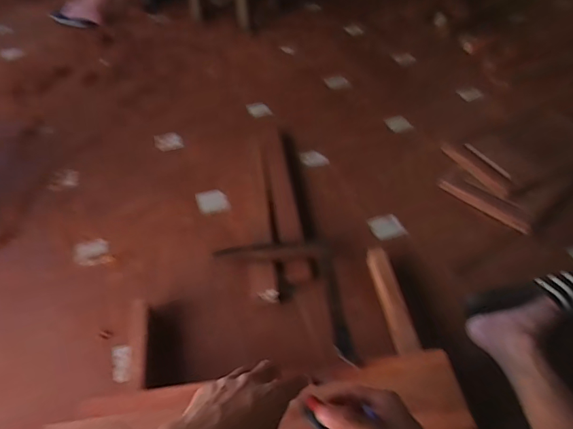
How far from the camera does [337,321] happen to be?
0.783 metres

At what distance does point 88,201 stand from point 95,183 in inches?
2.91

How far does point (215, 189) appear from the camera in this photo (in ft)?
3.806

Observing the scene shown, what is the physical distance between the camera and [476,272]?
100.6cm

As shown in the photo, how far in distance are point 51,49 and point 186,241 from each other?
121.0 centimetres

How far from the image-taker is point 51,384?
31.81 inches

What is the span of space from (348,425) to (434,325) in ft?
1.641

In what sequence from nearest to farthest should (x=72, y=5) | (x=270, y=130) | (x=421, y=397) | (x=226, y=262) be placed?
(x=421, y=397) < (x=226, y=262) < (x=270, y=130) < (x=72, y=5)

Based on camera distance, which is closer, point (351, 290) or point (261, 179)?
point (351, 290)

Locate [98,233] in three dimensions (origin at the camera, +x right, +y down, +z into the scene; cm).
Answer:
(-45.1, 4.5, 106.1)

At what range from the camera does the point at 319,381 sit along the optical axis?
0.692 metres

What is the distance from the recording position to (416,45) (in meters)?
1.589

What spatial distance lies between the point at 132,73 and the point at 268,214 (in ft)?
2.958

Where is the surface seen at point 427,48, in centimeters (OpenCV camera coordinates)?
(49.5, -58.5, 155.5)

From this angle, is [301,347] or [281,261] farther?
[281,261]

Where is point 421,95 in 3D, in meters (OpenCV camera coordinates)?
(0.467, -0.414, 1.532)

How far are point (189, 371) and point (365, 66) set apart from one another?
1.284 m

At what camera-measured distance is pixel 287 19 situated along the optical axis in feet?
6.117

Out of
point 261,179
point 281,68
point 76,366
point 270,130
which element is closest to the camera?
point 76,366

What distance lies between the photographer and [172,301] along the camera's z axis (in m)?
0.924

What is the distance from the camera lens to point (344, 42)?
1.734 metres

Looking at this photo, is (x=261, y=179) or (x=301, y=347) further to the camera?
(x=261, y=179)

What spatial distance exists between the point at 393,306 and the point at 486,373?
194 mm
